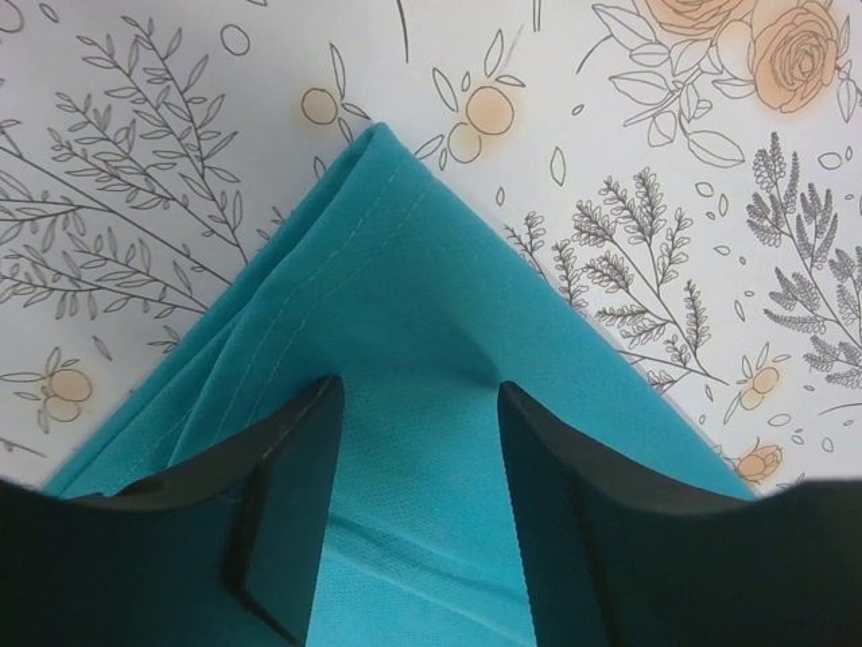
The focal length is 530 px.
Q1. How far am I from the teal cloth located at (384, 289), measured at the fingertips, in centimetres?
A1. My estimate: 3.1 centimetres.

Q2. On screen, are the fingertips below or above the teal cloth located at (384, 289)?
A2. The fingertips appear below the teal cloth located at (384, 289) in the picture.

